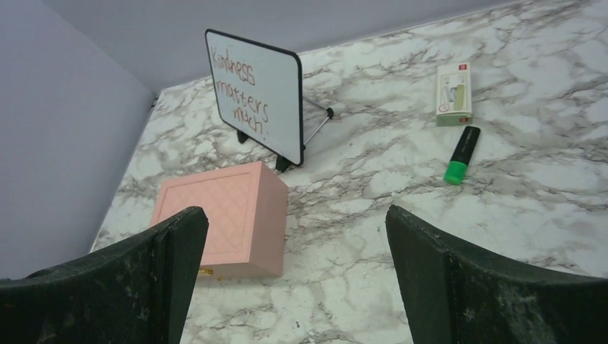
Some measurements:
Prompt: What is the direct line distance between the surface at (309, 67) and the surface at (558, 150)? [inches] Round it. Just the number.
Response: 21

Prompt: Report the point-to-point distance between the surface at (532, 154) and the surface at (383, 312). [inches] Round it. Just the number.
Response: 13

Prompt: Guess how far the surface at (510, 173) is from the lens. [inches] Round it. Just the number.
Response: 18

Prompt: What's the depth to the surface at (532, 154)? [inches] Round it. Just the number.
Response: 18

Prompt: How much distance separates the camera from the surface at (558, 150)? [inches] Round it. Just the number.
Response: 18

Prompt: Say how far the surface at (510, 173) is from the surface at (73, 173). [inches] Round it. Just the number.
Response: 38

Prompt: Is the surface at (73, 173) nearer to the camera than the surface at (274, 315), or the other way round?
Response: surface at (274, 315)

Prompt: Would you say the surface at (309, 67) sits under 20 inches away from the camera?
Response: Nope.

